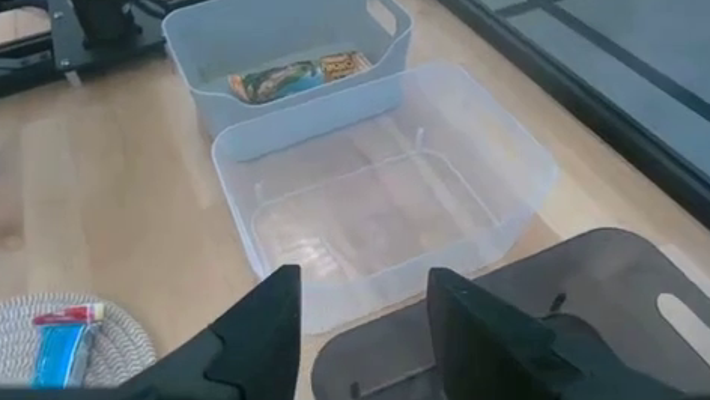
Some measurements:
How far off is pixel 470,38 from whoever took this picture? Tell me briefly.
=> Looks like 538 millimetres.
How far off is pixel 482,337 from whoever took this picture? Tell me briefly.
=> Looks like 78 millimetres.
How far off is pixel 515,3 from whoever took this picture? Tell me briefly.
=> Looks like 2369 millimetres.
